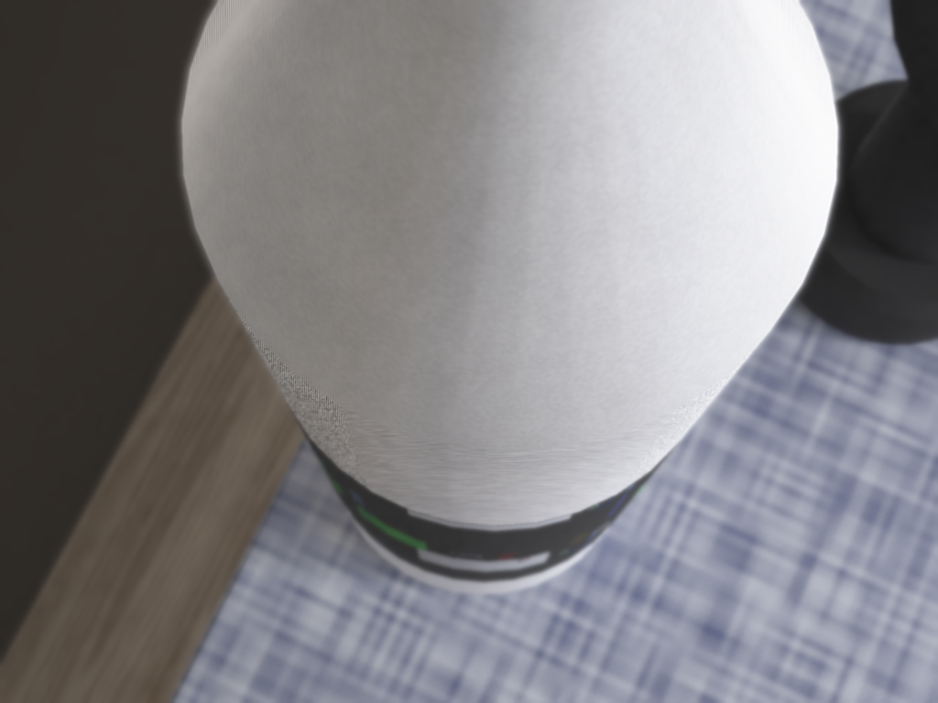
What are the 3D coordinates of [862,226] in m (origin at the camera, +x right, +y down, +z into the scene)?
(0.110, -0.035, 0.393)

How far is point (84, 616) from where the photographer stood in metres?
0.999

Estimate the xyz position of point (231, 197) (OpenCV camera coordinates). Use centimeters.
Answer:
(-2.9, -1.9, 17.4)

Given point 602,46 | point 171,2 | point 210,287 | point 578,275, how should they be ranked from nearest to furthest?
point 602,46 → point 578,275 → point 171,2 → point 210,287

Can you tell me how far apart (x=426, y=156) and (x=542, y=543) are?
0.159 meters

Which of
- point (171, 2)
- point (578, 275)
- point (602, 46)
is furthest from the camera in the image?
point (171, 2)

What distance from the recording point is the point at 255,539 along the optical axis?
0.408m

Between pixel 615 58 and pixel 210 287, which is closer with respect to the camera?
pixel 615 58

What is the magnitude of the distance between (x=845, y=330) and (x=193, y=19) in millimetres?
513

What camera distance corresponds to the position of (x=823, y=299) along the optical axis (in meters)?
0.408

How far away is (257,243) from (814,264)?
25.5cm

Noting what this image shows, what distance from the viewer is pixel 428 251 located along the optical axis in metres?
0.155

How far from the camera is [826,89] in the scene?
0.614 feet

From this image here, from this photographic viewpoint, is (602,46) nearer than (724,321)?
Yes

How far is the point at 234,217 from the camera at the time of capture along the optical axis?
6.89 inches

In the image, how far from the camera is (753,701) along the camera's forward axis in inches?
15.63

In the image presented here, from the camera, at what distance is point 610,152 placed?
145 mm

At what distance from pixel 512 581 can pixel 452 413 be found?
203 mm

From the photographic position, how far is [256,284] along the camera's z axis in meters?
0.177

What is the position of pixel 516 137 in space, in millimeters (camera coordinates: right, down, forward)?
(5, -21, 141)

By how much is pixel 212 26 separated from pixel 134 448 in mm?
875

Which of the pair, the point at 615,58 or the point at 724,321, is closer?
the point at 615,58
